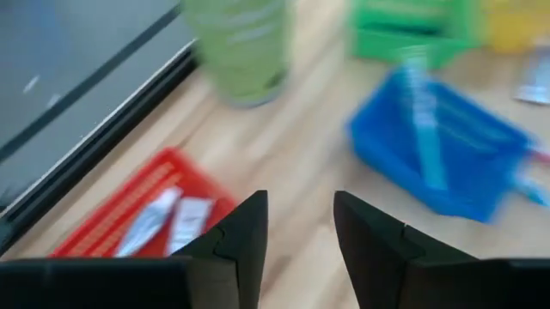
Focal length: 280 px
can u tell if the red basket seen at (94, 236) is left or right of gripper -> My answer: left.
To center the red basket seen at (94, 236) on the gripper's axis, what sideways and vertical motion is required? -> It's 185 millimetres left and 106 millimetres down.
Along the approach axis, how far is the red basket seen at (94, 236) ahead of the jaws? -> 125 millimetres in the pointing direction.
